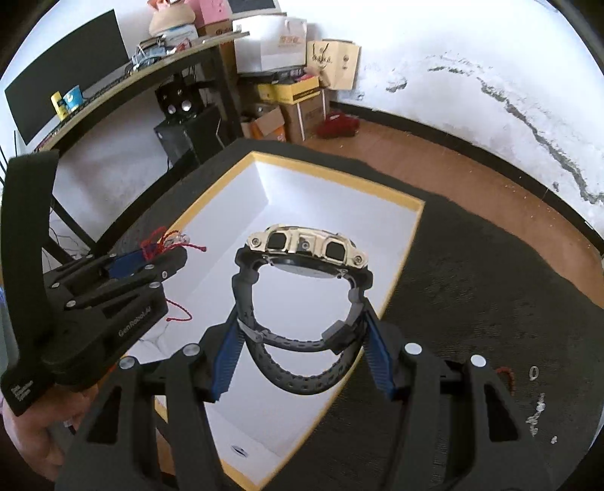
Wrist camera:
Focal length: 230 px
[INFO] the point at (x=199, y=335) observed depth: 27.2 cm
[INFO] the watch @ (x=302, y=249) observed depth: 9.5 cm
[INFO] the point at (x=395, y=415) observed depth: 19.2 cm
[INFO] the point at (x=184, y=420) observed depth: 4.2 cm
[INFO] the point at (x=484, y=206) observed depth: 90.1 cm
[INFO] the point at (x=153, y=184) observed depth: 114.0 cm
